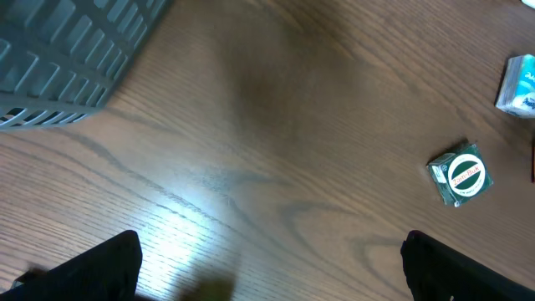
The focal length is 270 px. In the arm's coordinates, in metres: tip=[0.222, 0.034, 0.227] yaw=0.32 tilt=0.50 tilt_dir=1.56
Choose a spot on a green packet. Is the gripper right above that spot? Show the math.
Green packet: at (457, 170)
Going straight down, the gripper lands at: (234, 180)
Offset right in the picture: about 0.287 m
Offset up in the picture: about 0.014 m
Picture right, in the arm's axes = (cos(yaw), sin(yaw)) = (cos(0.32), sin(0.32)) = (0.949, 0.315)
Picture up, in the arm's axes = (-sin(yaw), cos(yaw)) = (-0.315, 0.949)
Move = offset right * picture right + offset up * picture up = 0.287 * (0.949, 0.315) + 0.014 * (-0.315, 0.949) = (0.268, 0.104) m
New position = tip + move = (0.222, 0.034) + (0.268, 0.104) = (0.490, 0.138) m
Length of the move = sqrt(0.268^2 + 0.104^2) = 0.287 m
Lined up (within 0.02 m)? 0.287 >= 0.02, so no
